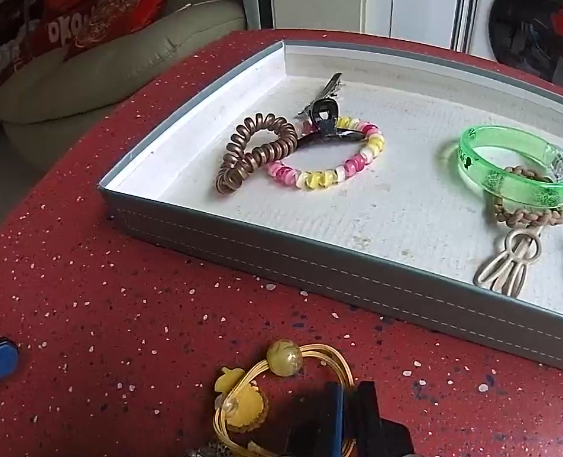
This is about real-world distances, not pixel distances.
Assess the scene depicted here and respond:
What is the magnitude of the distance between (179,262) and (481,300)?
0.452ft

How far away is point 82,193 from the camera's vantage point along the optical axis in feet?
0.813

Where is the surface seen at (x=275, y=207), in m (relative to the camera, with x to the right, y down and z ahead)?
(-0.003, -0.011, 0.189)

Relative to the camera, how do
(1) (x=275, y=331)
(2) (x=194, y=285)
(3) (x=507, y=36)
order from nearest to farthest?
1. (1) (x=275, y=331)
2. (2) (x=194, y=285)
3. (3) (x=507, y=36)

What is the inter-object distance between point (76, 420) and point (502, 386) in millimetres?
182

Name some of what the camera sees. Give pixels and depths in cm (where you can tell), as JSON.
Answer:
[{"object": "yellow cord bracelet", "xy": [261, 396]}, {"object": "grey tray", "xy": [249, 260], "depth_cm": 15.5}, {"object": "beige braided keyring", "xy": [515, 248]}, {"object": "brown coil hair tie", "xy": [255, 151]}, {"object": "black hair clip", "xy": [326, 121], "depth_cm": 21.1}, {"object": "pink-yellow bead bracelet", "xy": [337, 165]}]

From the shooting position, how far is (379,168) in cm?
20.1

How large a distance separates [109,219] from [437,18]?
1174 millimetres

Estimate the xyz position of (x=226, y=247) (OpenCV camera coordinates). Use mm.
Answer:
(-23, 8, 154)

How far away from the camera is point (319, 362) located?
0.131 metres

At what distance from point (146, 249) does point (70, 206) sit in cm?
10.5

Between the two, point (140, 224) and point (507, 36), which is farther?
point (507, 36)

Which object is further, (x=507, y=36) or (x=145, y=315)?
(x=507, y=36)

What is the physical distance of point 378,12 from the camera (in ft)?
3.012

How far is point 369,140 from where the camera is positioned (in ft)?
0.671

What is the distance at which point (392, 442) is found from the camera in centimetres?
7.7

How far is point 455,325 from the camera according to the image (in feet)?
0.400

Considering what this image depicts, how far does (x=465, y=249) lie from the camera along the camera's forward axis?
155mm
